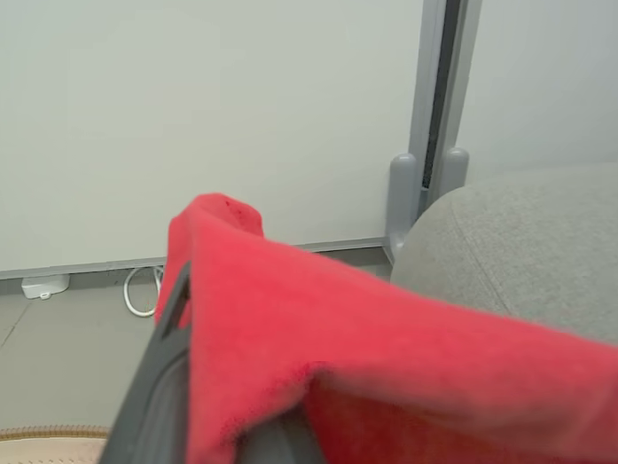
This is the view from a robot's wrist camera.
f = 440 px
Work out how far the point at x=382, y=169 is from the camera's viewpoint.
30.0 inches
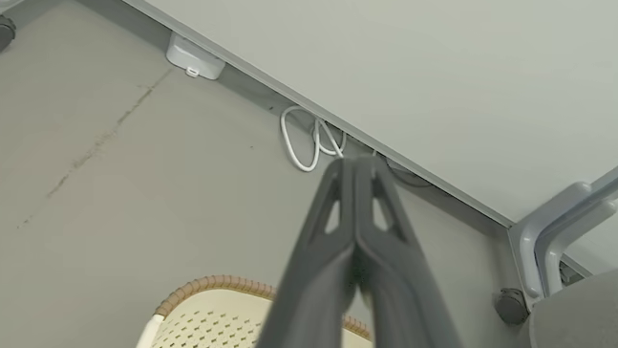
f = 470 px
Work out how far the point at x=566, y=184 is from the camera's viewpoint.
33.1 inches
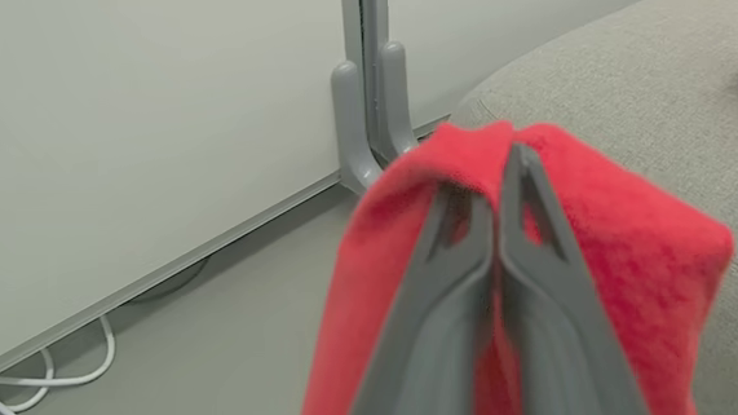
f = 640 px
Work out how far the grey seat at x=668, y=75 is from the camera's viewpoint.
20.4 inches
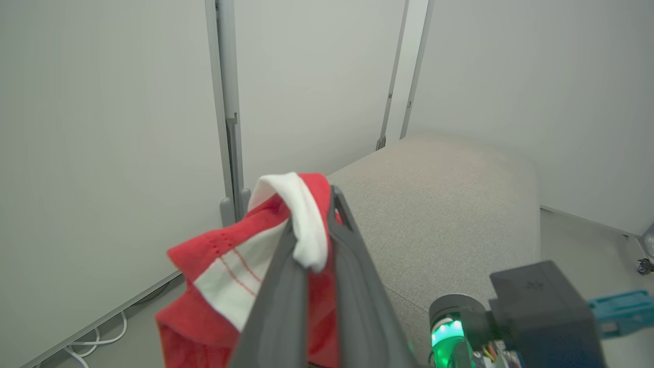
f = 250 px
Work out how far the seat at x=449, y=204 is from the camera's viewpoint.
23.8 inches
